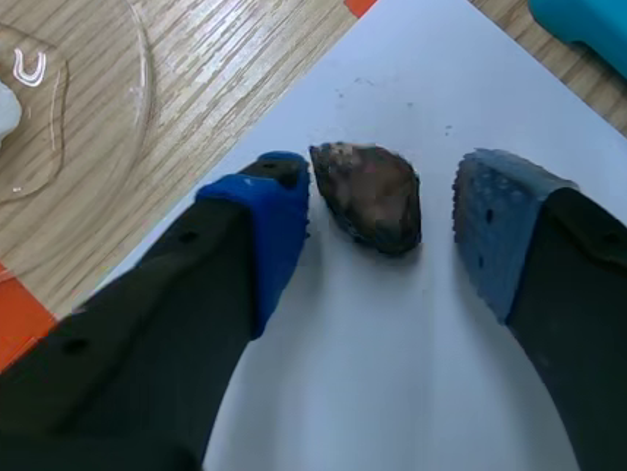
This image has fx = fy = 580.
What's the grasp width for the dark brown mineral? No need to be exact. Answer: Roughly 2 cm
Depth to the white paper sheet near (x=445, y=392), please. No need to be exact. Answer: Roughly 12 cm
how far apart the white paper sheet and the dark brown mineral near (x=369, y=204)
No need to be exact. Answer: Roughly 4 cm
